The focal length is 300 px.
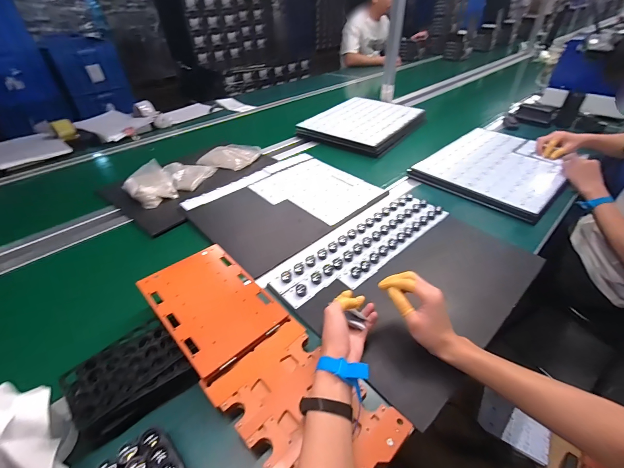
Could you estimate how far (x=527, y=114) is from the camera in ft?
4.114

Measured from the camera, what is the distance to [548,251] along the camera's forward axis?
93.2 centimetres

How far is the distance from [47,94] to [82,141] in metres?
1.182

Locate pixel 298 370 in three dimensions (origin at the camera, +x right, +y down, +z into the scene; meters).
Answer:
(-0.020, 0.204, 0.448)

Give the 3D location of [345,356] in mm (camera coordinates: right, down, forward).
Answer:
(45, 166, 405)

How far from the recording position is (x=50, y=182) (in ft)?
3.640

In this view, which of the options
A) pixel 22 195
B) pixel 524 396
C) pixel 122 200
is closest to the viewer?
pixel 524 396

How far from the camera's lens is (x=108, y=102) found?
84.46 inches

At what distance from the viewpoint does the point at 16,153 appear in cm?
107.2

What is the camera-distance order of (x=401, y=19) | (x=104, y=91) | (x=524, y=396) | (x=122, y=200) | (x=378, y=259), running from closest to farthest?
(x=524, y=396)
(x=378, y=259)
(x=122, y=200)
(x=401, y=19)
(x=104, y=91)

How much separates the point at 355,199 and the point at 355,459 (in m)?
0.625

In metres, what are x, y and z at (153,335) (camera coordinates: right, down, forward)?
(-0.251, 0.162, 0.477)

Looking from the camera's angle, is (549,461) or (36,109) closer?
(549,461)

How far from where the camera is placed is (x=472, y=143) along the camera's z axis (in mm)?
1048

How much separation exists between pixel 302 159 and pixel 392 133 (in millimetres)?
377

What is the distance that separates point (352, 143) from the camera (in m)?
1.063

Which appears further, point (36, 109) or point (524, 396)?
point (36, 109)

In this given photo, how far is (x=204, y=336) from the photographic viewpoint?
467 millimetres

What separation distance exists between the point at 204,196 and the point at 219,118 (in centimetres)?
80.8

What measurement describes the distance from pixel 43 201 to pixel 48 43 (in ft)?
4.491

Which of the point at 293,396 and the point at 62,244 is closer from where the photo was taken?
the point at 293,396

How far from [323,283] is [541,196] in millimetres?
644

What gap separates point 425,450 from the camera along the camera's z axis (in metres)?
0.779
